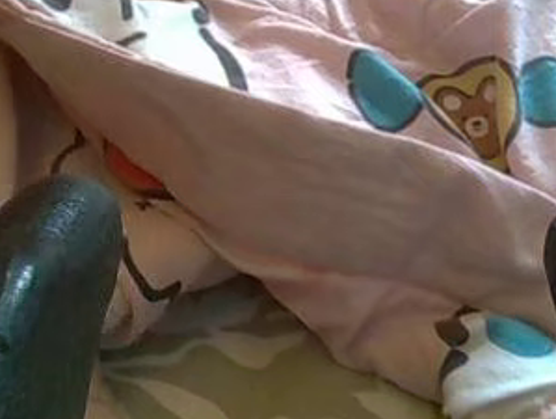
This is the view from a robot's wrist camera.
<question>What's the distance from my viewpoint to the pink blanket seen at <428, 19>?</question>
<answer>I'd estimate 409 mm.</answer>
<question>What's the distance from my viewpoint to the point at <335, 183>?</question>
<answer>I'd estimate 276 mm.</answer>
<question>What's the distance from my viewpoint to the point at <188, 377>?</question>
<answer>I'd estimate 298 mm.</answer>
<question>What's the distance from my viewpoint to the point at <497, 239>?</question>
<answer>I'd estimate 289 mm.</answer>
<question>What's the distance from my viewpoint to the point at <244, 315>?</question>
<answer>I'd estimate 319 mm.</answer>
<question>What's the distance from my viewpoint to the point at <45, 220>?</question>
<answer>I'd estimate 86 mm.</answer>
